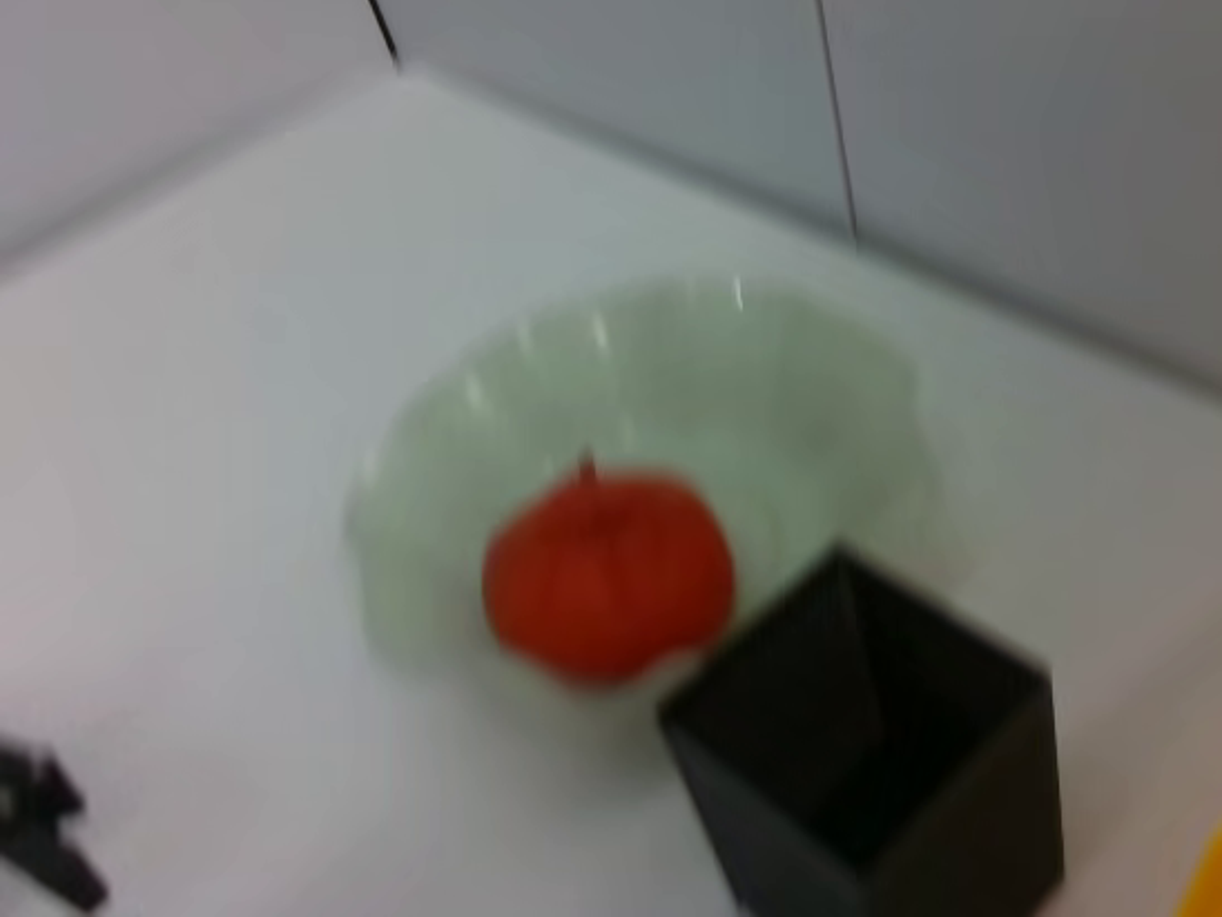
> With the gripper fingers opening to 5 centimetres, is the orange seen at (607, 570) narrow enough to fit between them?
No
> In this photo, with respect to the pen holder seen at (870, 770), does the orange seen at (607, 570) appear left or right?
Left
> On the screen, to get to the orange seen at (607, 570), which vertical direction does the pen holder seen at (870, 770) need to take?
Up
